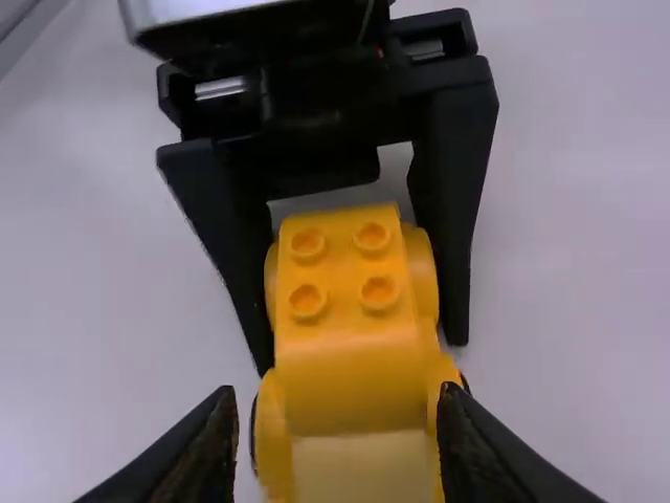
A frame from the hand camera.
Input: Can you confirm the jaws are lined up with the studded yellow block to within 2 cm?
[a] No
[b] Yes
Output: b
